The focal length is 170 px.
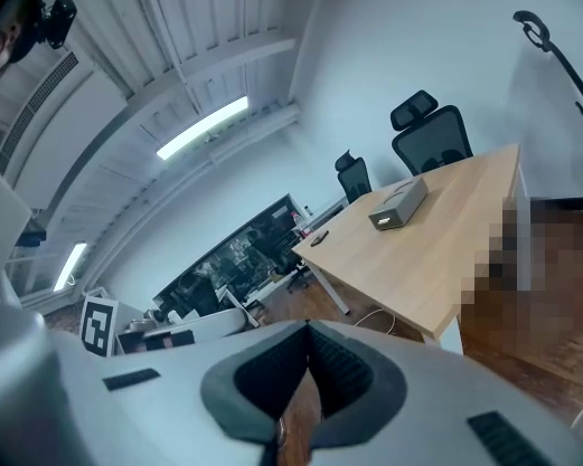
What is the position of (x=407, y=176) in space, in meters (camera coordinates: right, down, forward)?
(1.305, -0.666, 1.616)

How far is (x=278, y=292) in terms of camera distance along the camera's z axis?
2947mm

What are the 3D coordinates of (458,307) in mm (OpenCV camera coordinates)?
(222, 100, 153)

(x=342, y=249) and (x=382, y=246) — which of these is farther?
(x=342, y=249)

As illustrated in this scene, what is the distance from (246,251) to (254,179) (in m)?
1.387

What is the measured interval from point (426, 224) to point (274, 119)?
2921mm

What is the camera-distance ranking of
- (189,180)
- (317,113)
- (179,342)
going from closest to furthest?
(179,342) → (317,113) → (189,180)

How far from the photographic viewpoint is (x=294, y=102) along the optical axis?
2.512 m

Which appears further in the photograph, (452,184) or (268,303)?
(268,303)

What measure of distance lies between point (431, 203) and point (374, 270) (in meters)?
0.311

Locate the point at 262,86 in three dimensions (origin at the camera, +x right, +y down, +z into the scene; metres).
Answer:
(-0.513, -2.356, 2.252)

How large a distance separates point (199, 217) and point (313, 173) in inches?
92.02

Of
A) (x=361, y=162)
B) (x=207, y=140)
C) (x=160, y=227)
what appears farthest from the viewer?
(x=160, y=227)

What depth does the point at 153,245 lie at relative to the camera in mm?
2925

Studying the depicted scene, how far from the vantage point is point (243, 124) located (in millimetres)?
2892

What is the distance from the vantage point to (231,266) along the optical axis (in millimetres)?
3182

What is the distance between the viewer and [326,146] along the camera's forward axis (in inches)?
102.92

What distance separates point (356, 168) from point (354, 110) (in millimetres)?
744

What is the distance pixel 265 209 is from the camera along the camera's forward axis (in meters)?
3.185

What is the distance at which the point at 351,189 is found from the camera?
196.4 cm

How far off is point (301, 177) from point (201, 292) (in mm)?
2626

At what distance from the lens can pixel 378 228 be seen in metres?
0.522

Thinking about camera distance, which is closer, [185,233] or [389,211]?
[389,211]
